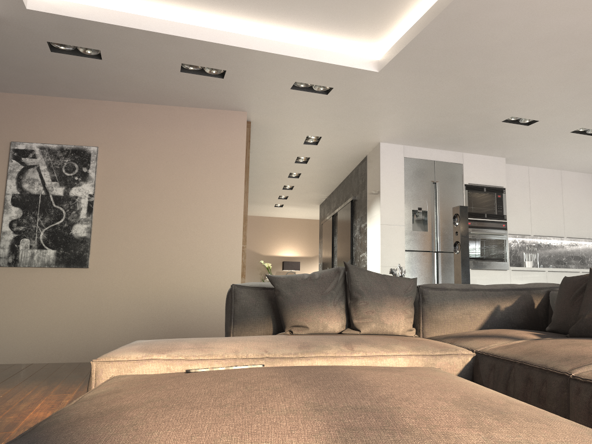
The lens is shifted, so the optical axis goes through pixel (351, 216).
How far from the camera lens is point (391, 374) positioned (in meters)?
1.22

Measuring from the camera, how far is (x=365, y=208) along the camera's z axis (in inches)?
271

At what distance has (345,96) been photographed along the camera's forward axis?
487 centimetres

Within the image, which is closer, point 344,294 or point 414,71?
point 344,294

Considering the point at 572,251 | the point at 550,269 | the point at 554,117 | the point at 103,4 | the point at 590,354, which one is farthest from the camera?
the point at 572,251

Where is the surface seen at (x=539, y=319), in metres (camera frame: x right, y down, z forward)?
(1.11, 0.61, 3.03)

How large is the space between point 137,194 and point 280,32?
2164 millimetres

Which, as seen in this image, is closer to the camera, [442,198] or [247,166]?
[247,166]

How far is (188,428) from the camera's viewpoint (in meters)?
0.79

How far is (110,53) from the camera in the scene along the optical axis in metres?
4.02

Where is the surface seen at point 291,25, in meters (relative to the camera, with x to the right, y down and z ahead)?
(-0.47, -1.49, 3.95)

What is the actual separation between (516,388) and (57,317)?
14.2ft

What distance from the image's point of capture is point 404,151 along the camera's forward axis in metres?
6.44

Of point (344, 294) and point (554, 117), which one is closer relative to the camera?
point (344, 294)

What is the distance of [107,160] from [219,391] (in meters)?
4.55

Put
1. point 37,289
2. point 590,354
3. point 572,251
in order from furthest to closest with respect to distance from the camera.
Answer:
1. point 572,251
2. point 37,289
3. point 590,354

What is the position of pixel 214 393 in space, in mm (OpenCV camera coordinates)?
(-267, 342, 983)

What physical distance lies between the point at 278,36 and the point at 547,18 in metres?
2.03

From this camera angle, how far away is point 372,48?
4318 millimetres

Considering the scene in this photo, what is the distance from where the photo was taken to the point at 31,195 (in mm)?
4720

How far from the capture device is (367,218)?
679cm

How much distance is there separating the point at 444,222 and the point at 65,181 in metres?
4.26

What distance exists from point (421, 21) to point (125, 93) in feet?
9.54
